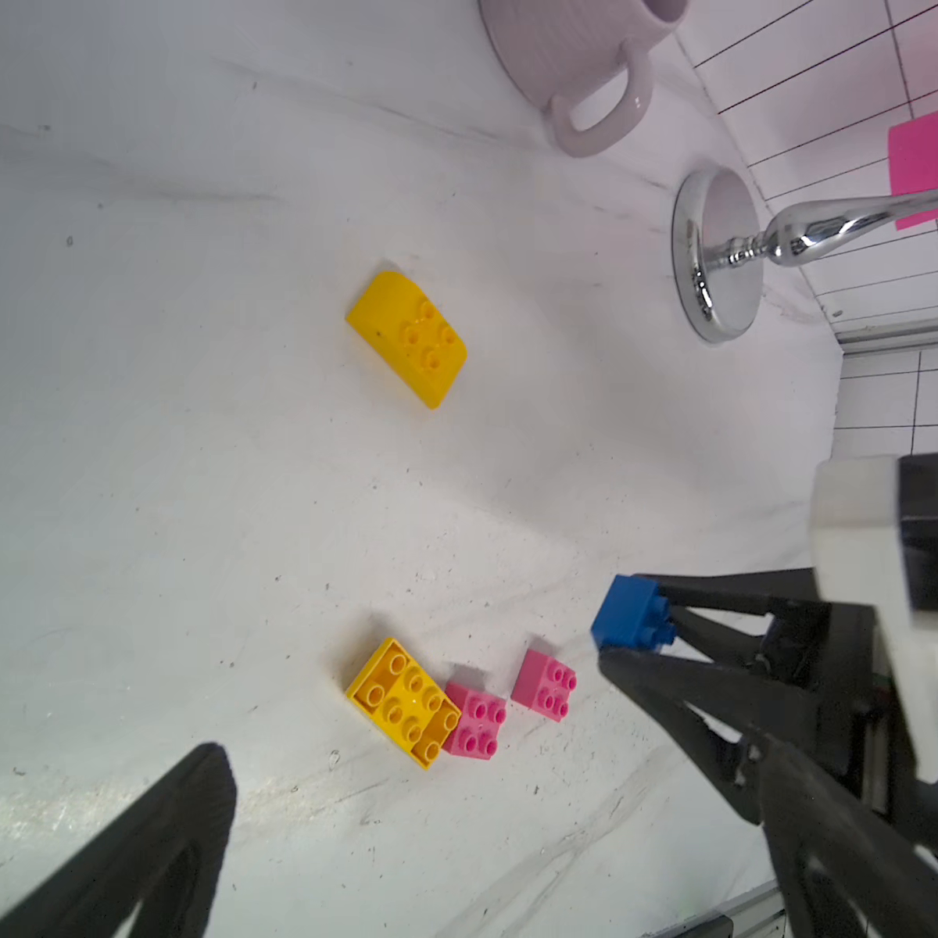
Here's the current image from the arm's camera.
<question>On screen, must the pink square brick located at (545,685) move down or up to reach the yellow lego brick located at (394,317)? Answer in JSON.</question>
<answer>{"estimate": "up"}</answer>
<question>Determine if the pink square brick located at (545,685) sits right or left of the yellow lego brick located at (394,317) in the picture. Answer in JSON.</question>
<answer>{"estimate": "right"}</answer>
